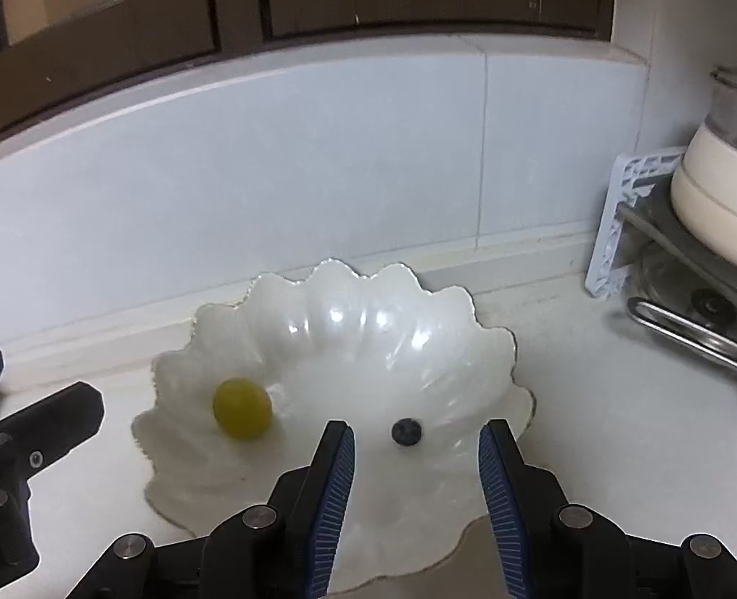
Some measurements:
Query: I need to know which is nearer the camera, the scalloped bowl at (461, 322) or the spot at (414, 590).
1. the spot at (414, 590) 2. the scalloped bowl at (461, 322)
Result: 1. the spot at (414, 590)
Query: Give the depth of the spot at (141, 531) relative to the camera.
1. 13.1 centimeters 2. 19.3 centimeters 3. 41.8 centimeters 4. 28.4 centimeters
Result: 4. 28.4 centimeters
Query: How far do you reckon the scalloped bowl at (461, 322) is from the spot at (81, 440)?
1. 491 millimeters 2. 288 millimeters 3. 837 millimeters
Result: 2. 288 millimeters
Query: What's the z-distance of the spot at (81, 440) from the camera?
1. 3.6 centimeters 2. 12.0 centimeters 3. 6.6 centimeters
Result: 2. 12.0 centimeters
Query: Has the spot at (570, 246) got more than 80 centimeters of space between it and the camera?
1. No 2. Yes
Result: 1. No
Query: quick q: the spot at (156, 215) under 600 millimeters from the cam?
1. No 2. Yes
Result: 2. Yes
